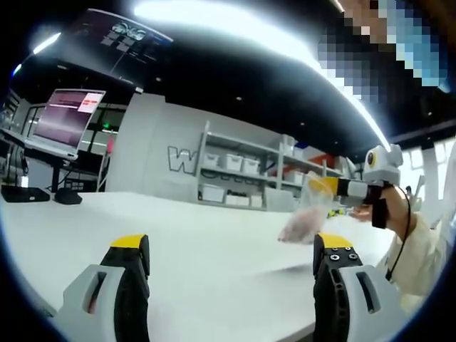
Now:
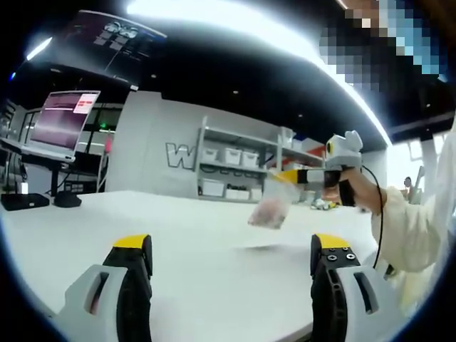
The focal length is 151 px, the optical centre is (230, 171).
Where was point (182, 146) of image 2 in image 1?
[184, 150]
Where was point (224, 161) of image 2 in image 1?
[225, 167]
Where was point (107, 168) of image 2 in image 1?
[108, 168]
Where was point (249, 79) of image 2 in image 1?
[252, 86]
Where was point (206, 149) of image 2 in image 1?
[207, 154]
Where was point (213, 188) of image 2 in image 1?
[213, 193]
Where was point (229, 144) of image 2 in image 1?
[230, 151]
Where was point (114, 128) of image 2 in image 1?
[117, 129]
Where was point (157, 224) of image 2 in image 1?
[157, 227]
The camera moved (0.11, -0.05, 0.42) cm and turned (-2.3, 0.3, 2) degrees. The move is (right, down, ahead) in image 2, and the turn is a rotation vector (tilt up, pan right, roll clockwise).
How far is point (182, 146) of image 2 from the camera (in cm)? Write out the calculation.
Match in image 1: (184, 150)
Lens distortion: small
With the camera's turn undone = (184, 150) rotated by (2.3, -0.3, -2) degrees = (182, 145)
Parallax in y = 145 − 146 = -1 px, too small to triangulate
Depth by eye ≈ 290.0 cm
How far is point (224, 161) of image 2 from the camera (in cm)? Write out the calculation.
Match in image 1: (225, 167)
Lens distortion: small
With the camera's turn undone = (225, 167) rotated by (2.3, -0.3, -2) degrees = (224, 161)
Parallax in x = 224 − 224 = 0 px, too small to triangulate
Depth by eye ≈ 253.3 cm
